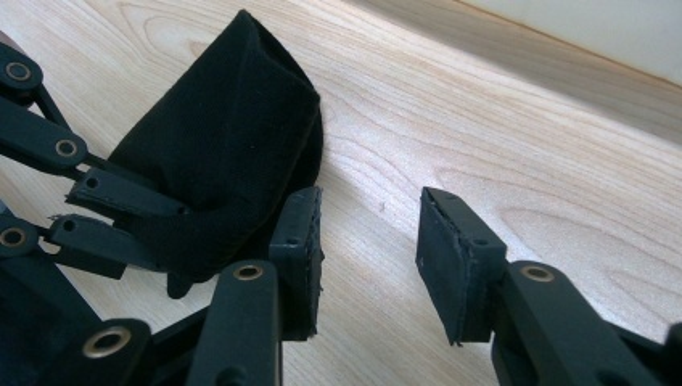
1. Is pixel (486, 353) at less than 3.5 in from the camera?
no
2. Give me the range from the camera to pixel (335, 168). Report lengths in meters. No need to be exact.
0.15 m
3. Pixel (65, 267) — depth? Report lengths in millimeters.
163 mm
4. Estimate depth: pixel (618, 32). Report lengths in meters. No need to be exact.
0.13 m
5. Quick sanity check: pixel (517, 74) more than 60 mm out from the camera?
yes
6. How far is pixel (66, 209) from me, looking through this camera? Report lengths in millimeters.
174 mm
